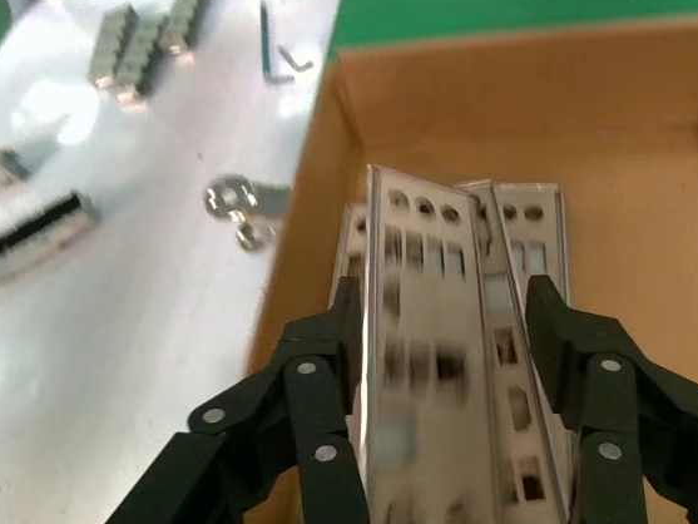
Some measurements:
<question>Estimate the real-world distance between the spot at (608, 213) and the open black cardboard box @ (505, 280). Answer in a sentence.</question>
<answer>I don't see the open black cardboard box anywhere in the frame.</answer>
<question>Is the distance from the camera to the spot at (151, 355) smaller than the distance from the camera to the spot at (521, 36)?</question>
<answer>no</answer>
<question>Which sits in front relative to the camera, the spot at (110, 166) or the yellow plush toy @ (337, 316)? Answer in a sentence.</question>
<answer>There isn't a yellow plush toy in this view.</answer>
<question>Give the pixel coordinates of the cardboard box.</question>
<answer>(677, 223)</answer>
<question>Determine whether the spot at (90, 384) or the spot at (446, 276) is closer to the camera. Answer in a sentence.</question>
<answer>The spot at (446, 276) is closer to the camera.</answer>
